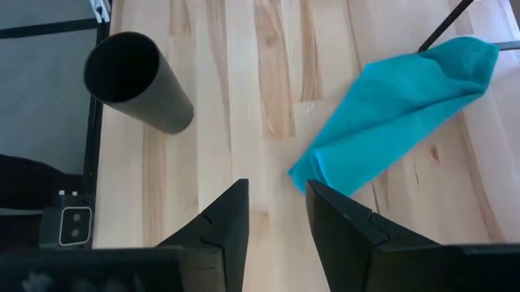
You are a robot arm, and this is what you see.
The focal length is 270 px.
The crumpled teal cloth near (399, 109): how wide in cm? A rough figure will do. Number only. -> 11
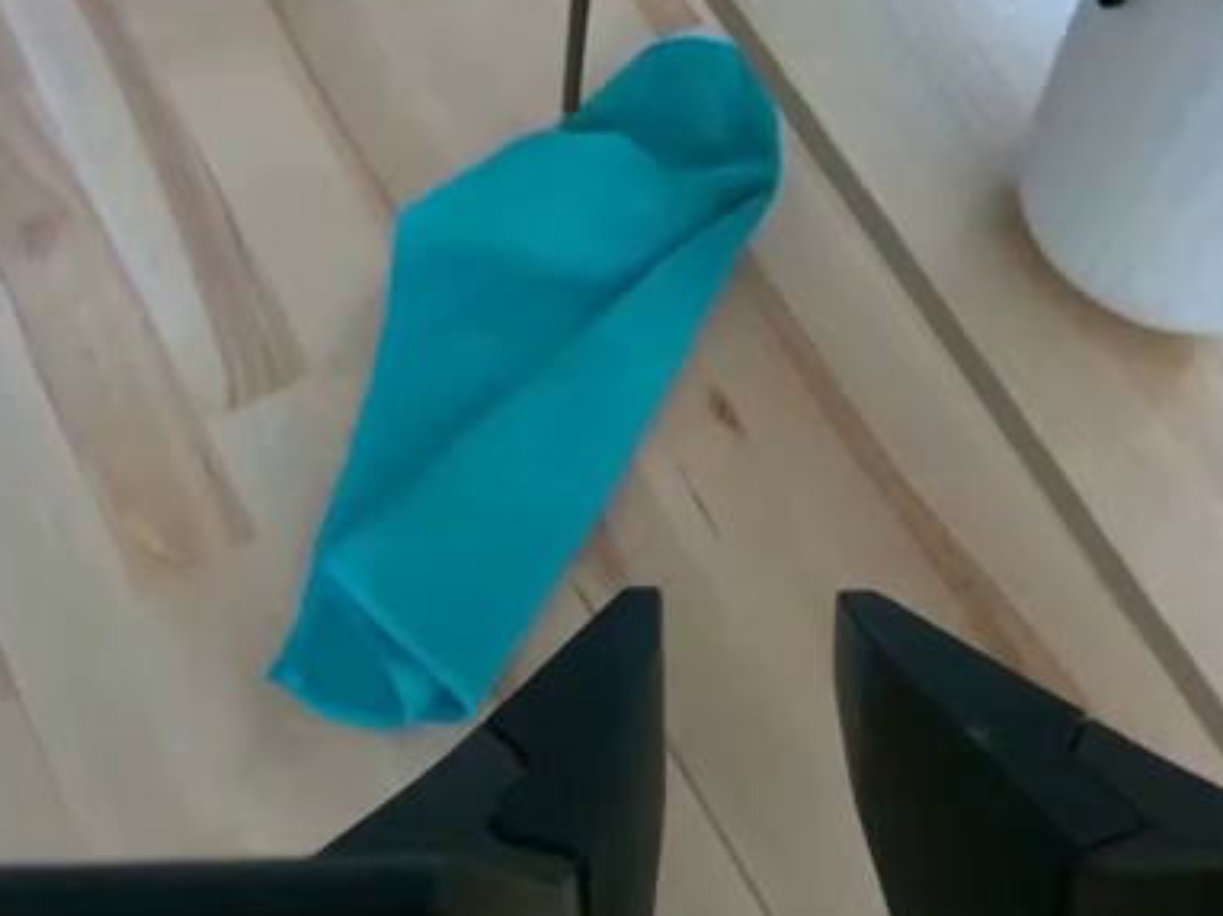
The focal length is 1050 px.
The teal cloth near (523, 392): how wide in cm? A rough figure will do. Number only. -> 11
